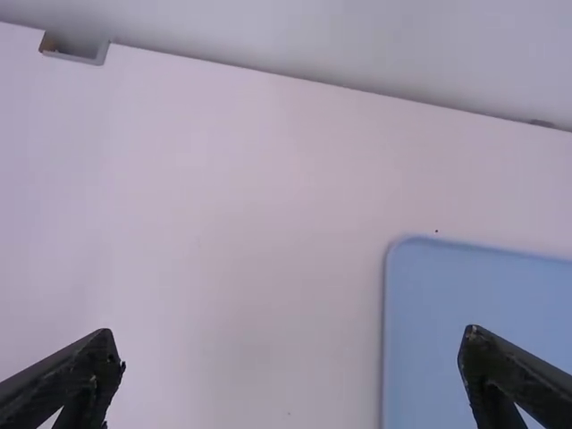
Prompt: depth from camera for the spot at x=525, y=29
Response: 0.341 meters.

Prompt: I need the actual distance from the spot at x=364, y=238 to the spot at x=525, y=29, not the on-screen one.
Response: 0.259 meters.

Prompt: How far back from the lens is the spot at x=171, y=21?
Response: 0.375 meters.

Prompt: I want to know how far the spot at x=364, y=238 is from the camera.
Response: 0.361 meters.

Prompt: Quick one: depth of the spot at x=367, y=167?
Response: 0.386 meters.

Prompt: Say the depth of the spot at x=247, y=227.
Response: 0.343 meters.

